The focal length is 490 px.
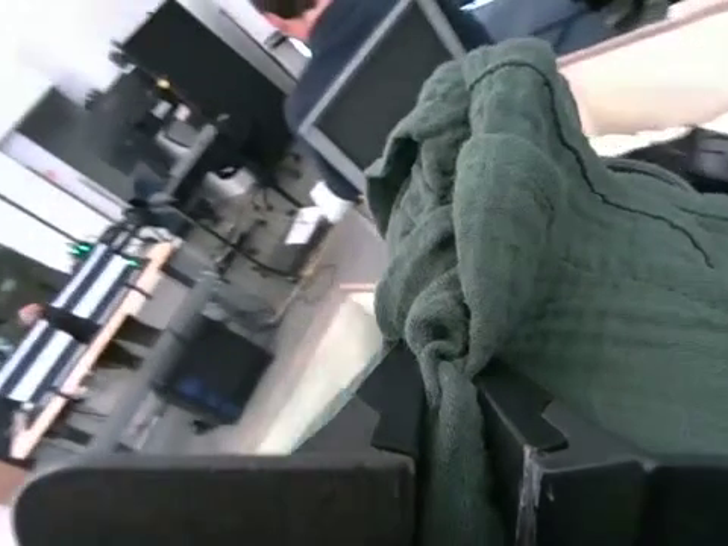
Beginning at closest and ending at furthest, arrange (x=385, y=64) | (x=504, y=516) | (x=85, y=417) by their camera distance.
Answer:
(x=504, y=516) < (x=385, y=64) < (x=85, y=417)

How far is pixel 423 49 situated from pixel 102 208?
2.653 metres

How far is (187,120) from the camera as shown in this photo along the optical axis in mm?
2820

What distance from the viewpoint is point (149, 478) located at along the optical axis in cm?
3.7

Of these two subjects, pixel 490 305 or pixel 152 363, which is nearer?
pixel 490 305

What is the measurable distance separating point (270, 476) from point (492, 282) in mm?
60

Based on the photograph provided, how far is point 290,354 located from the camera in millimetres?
2687

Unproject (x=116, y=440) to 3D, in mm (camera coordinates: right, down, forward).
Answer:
(-1277, 866, 2588)

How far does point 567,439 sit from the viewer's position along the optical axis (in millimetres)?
61

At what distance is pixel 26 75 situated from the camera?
2917mm

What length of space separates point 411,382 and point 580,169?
6.5cm

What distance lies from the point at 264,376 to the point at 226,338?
0.972ft

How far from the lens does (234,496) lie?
3.7 cm

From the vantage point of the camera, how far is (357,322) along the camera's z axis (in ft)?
1.658

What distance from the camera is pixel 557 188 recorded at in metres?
0.097

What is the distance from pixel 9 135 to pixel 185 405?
187.1cm

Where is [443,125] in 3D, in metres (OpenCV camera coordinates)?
(0.018, -0.033, 0.109)

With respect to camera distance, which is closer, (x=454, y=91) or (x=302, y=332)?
(x=454, y=91)

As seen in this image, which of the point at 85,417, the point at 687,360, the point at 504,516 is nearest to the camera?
the point at 504,516

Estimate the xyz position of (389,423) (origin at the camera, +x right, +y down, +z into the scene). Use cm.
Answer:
(0.4, 2.1, 6.7)

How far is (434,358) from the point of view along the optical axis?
90 mm

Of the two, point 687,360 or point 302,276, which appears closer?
point 687,360
